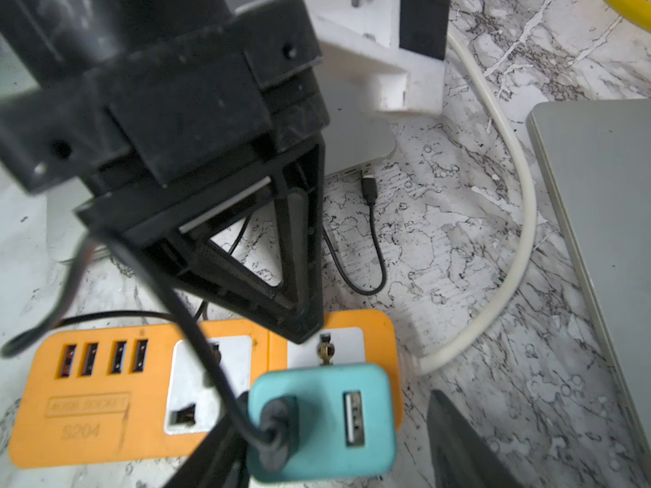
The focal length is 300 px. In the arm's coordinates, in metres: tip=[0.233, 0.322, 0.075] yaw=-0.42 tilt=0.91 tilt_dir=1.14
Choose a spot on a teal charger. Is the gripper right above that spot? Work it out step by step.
Teal charger: pixel (347, 431)
Where the gripper would land: (346, 412)
Gap right in the image ≈ 0.000 m
Gap up in the image ≈ -0.003 m
Image right, in the arm's axes = (cos(yaw), sin(yaw)) = (cos(-0.42), sin(-0.42)) = (0.913, -0.408)
Image up, in the arm's axes = (-sin(yaw), cos(yaw)) = (0.408, 0.913)
Move = gap right × image right + gap up × image up = 0.000 × (0.913, -0.408) + (-0.003) × (0.408, 0.913) = (-0.001, -0.003) m
New position = tip + move = (0.233, 0.322) + (-0.001, -0.003) = (0.232, 0.319) m
Distance to move = √((-0.001)² + (-0.003)²) = 0.003 m
Lined up (within 0.02 m)? 0.003 < 0.02, so yes
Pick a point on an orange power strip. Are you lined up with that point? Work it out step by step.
Orange power strip: pixel (118, 399)
Where the gripper would land: (346, 412)
Gap right in the image ≈ -0.095 m
Gap up in the image ≈ 0.002 m
Image right, in the arm's axes = (cos(yaw), sin(yaw)) = (cos(-0.42), sin(-0.42)) = (0.913, -0.408)
Image up, in the arm's axes = (-sin(yaw), cos(yaw)) = (0.408, 0.913)
Move = gap right × image right + gap up × image up = -0.095 × (0.913, -0.408) + 0.002 × (0.408, 0.913) = (-0.086, 0.041) m
New position = tip + move = (0.233, 0.322) + (-0.086, 0.041) = (0.147, 0.363) m
Distance to move = √((-0.086)² + 0.041²) = 0.095 m
Lined up (within 0.02 m)? 0.095 ≥ 0.02, so no
